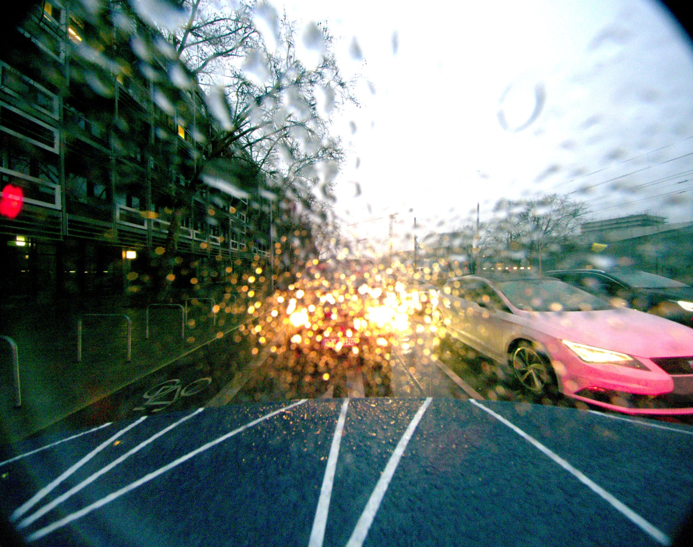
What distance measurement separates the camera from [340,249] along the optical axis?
6361 centimetres

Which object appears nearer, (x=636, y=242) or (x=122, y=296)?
(x=122, y=296)

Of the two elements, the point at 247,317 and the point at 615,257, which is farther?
the point at 615,257

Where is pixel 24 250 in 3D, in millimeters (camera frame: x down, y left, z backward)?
(-1533, 19315, -14524)

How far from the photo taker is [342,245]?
6145cm

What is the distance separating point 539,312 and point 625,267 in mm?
49244

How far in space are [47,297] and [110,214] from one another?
6.23 m

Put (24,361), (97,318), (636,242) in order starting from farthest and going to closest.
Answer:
1. (636,242)
2. (97,318)
3. (24,361)

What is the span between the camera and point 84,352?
528cm

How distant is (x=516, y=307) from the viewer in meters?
4.45

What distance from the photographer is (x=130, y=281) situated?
16.4m

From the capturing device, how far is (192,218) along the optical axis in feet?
69.0

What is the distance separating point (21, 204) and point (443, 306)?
16.0 metres

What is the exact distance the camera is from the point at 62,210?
36.3ft

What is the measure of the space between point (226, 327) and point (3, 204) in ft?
32.8

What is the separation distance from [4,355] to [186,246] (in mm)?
16769

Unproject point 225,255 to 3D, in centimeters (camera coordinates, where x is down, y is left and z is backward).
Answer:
(-230, 1359, -2701)

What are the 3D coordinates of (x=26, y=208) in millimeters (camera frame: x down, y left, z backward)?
(-2716, 12890, -9748)

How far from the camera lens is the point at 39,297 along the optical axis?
1363cm

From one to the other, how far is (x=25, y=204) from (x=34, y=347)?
27.5 ft

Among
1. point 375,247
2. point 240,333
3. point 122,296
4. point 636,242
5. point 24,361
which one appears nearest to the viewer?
point 24,361

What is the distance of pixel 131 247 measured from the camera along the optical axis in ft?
52.4

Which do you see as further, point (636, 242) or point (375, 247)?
point (375, 247)
